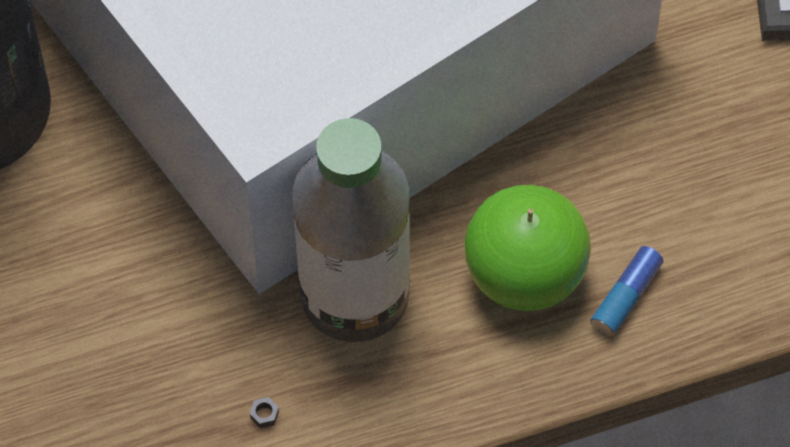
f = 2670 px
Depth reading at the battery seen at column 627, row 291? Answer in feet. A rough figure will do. approx. 4ft
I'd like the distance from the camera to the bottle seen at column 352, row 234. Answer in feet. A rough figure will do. approx. 4ft
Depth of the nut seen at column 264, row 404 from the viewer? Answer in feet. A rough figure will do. approx. 4ft
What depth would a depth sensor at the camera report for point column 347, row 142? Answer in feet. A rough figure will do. approx. 4ft
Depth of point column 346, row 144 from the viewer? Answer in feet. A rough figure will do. approx. 4ft
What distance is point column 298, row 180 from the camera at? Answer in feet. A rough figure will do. approx. 4ft
